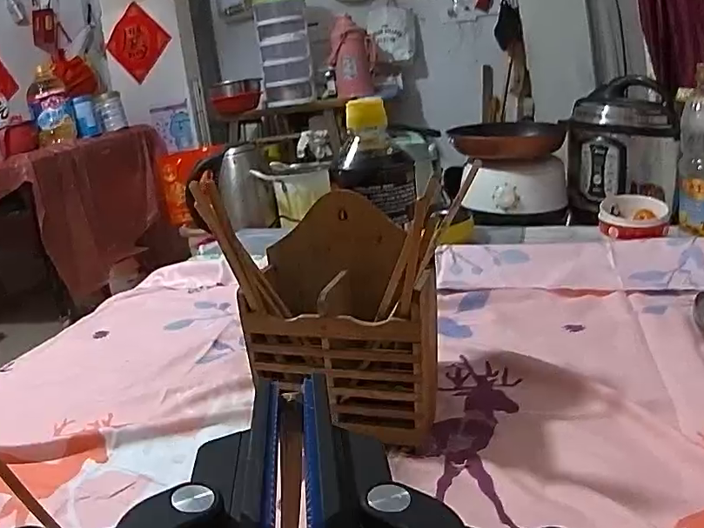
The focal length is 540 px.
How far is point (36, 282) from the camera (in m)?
2.590
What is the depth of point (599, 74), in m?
1.963
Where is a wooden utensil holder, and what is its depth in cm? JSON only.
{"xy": [380, 366], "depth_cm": 38.9}
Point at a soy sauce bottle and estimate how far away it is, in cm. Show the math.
Position in the image: (376, 170)
Edges: (346, 151), (415, 167)
Size in the image = sqrt((415 - 346)^2 + (167 - 151)^2) = 71 px
True size ≈ 5.9 cm
Depth = focal length * true size / size in the image = 540 * 5.9 / 71 = 44.9 cm
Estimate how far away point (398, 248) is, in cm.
41.2
